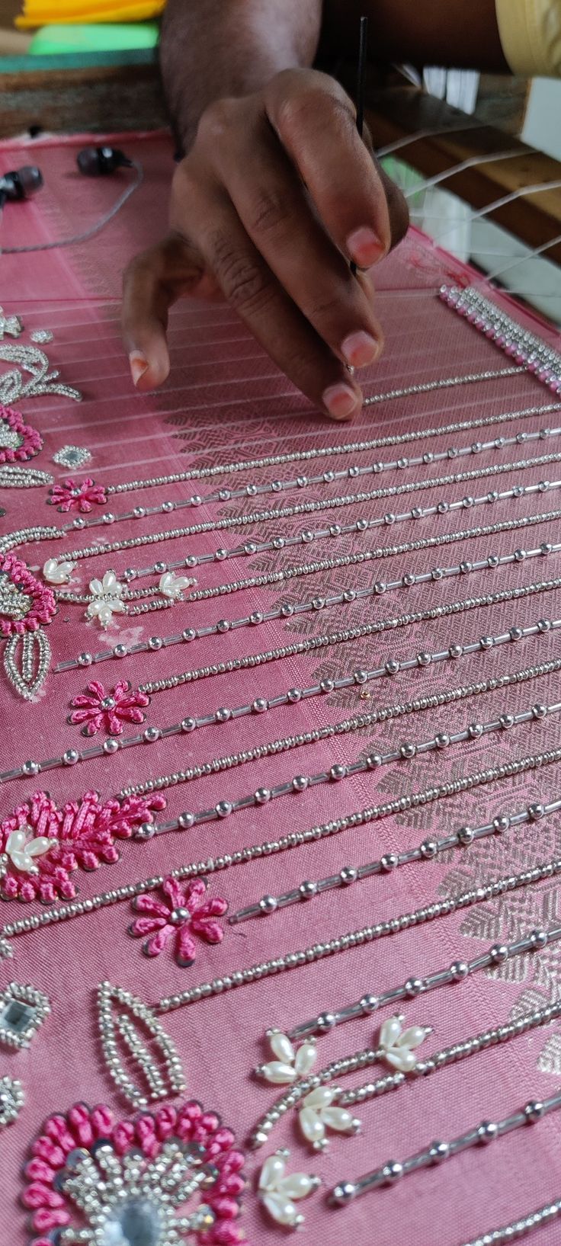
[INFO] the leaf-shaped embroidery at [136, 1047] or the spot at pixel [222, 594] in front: leaf-shaped embroidery at [136, 1047]
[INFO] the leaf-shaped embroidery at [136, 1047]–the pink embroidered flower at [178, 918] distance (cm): 2.9
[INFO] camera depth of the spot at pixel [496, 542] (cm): 37.3
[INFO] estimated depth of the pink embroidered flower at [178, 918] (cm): 28.0
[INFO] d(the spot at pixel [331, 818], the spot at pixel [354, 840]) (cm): 0.8
